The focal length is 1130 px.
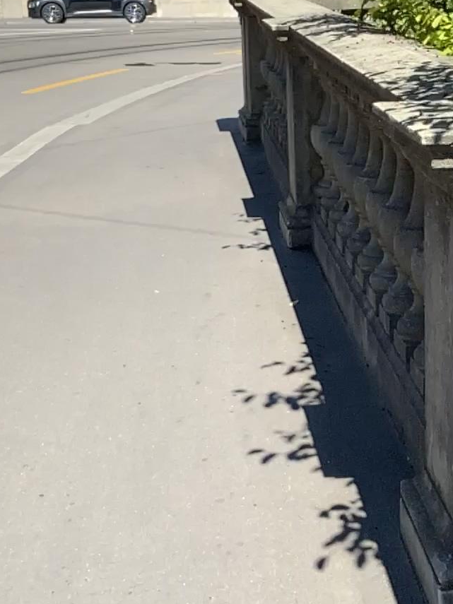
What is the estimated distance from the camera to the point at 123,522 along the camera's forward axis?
2.94 metres

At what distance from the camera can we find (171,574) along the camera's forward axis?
267cm

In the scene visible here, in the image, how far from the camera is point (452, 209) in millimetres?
2295

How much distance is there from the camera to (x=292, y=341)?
4258 mm

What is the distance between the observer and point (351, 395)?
3.70 metres

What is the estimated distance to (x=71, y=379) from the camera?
3.98m

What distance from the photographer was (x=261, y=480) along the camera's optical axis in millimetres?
3142

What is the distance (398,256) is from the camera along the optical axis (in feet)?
10.9

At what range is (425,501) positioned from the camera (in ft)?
8.54

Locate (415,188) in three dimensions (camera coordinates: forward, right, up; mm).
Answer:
(2652, 446, 269)
